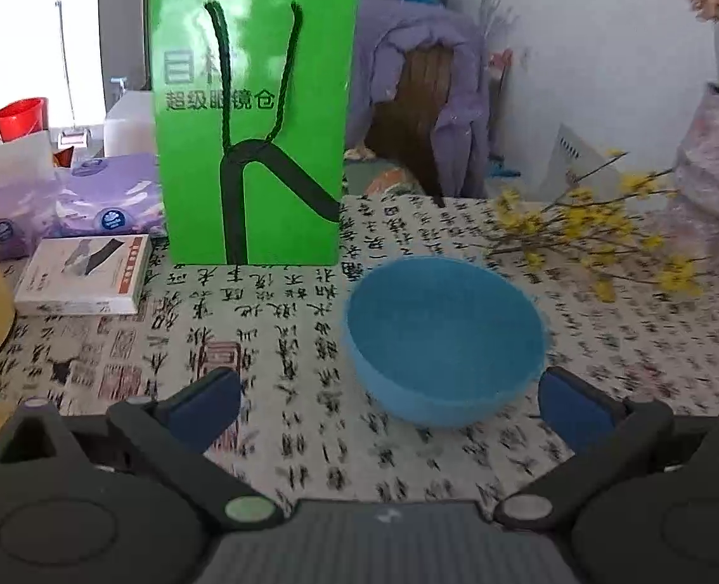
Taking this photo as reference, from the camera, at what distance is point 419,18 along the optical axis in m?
0.93

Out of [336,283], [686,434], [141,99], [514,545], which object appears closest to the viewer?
[514,545]

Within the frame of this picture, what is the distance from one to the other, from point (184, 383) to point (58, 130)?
8.852 ft

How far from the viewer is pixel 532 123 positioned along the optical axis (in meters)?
1.65

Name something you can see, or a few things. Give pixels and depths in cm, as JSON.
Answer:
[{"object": "green bag", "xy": [254, 118], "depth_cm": 37.7}, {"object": "patterned table", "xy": [292, 302], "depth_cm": 42.9}]

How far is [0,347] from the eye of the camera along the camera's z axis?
0.34 meters

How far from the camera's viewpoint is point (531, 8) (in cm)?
156.2

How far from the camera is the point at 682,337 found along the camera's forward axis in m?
0.43

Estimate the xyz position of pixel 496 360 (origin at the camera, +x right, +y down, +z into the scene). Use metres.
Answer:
(0.110, 0.056, 0.370)

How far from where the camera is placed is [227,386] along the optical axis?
13.5 centimetres

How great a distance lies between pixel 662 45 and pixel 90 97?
8.854 feet

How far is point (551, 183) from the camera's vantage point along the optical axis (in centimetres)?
149.5

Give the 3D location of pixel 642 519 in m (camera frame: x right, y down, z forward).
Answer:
(0.038, 0.032, 0.051)

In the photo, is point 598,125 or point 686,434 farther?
point 598,125

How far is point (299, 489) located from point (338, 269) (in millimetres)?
239

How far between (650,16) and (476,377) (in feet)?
3.92

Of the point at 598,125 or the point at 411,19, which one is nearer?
the point at 411,19

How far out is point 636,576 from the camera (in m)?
0.04
